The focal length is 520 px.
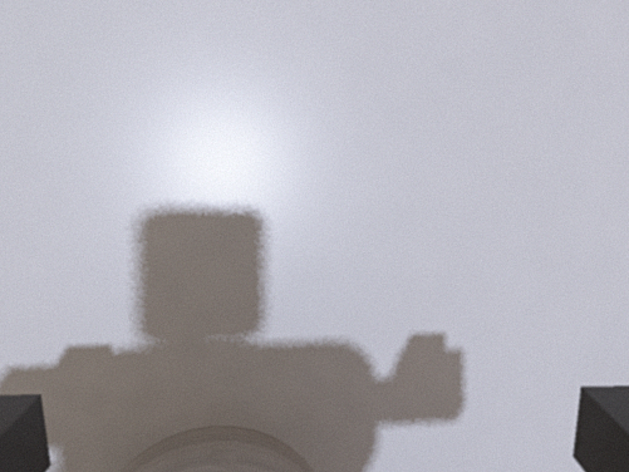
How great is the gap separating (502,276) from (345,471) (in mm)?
90

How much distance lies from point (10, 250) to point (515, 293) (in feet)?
0.566

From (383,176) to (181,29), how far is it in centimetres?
8.2

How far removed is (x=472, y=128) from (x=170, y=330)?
0.127 meters

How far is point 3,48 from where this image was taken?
157 millimetres

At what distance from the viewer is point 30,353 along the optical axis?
0.532 ft

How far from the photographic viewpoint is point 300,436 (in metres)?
0.179

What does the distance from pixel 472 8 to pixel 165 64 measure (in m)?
0.109

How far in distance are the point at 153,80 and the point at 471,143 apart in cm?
11.1

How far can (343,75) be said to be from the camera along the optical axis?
0.580 ft

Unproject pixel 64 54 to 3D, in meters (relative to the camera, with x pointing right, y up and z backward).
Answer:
(-0.077, 0.056, -0.160)

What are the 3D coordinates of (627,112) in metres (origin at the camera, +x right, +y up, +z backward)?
(0.120, 0.047, -0.198)

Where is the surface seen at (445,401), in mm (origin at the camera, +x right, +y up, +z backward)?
(48, -60, -189)

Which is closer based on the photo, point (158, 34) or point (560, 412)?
point (158, 34)

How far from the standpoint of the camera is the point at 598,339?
200 mm

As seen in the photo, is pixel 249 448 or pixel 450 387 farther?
pixel 450 387

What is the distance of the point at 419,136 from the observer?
183 millimetres

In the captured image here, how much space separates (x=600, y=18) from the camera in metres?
0.194

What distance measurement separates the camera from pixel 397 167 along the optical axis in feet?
0.596

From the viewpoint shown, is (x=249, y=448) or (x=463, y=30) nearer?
(x=249, y=448)

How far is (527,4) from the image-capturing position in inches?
7.42
